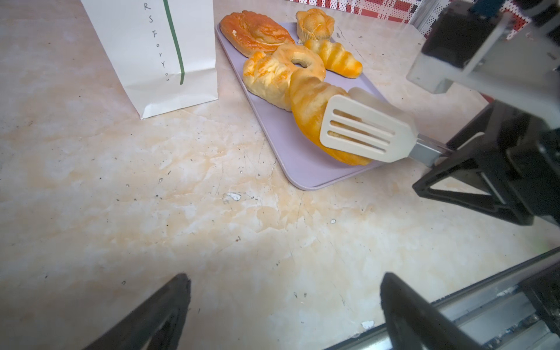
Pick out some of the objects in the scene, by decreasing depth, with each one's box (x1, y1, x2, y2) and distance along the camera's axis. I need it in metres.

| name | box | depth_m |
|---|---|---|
| round brown pastry | [296, 8, 335, 43] | 0.419 |
| yellow twisted bread | [304, 40, 363, 78] | 0.398 |
| round brown pastry | [220, 10, 295, 57] | 0.362 |
| yellow twisted bread | [243, 44, 326, 111] | 0.295 |
| purple tray | [216, 22, 386, 190] | 0.277 |
| yellow twisted bread | [289, 69, 371, 165] | 0.234 |
| white paper bag | [81, 0, 218, 119] | 0.211 |

